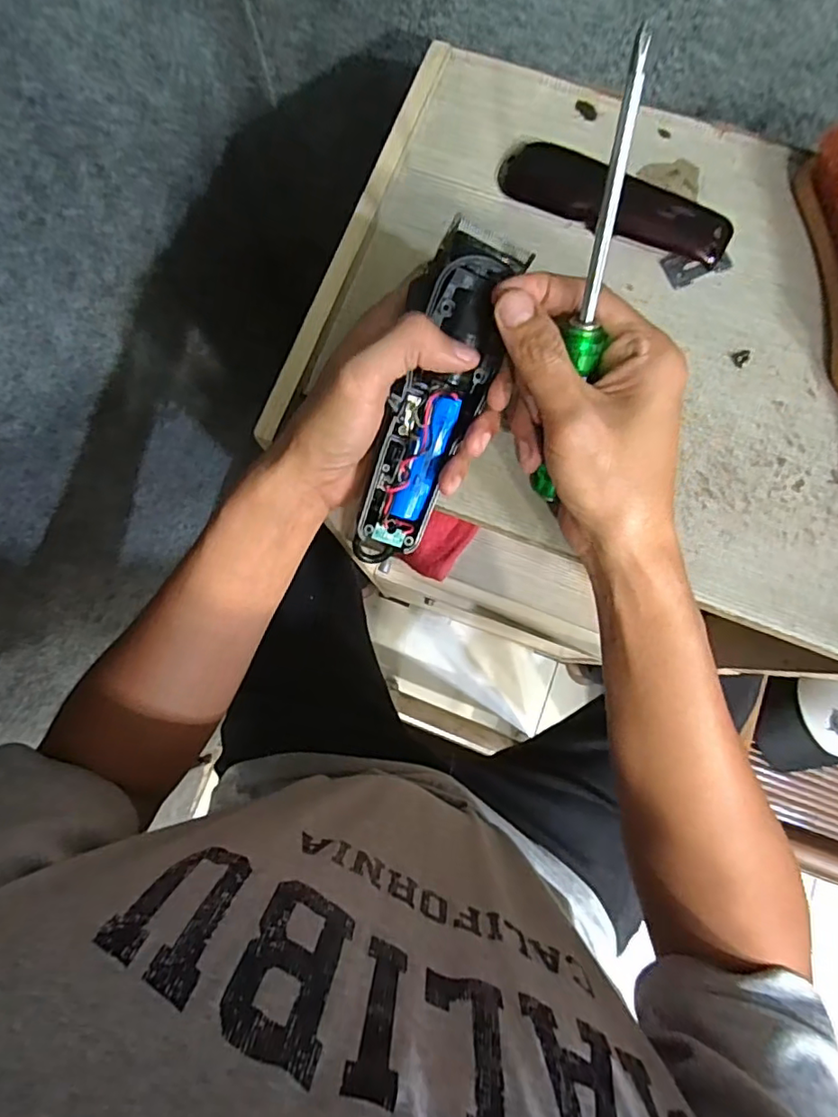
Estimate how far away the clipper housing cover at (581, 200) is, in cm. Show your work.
Edge pixels: (503, 159), (727, 246)
True size ≈ 15.0 cm
Size in pixels = sqrt((727 - 503)^2 + (246 - 159)^2) = 240 px
Focal length ≈ 570 px
Depth = focal length * true size / size in pixels = 570 * 15.0 / 240 = 35.6 cm
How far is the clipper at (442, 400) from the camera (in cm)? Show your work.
Edge pixels: (470, 224), (371, 563)
True size ≈ 18.2 cm
Size in pixels = sqrt((470 - 371)^2 + (563 - 224)^2) = 353 px
Depth = focal length * true size / size in pixels = 570 * 18.2 / 353 = 29.4 cm
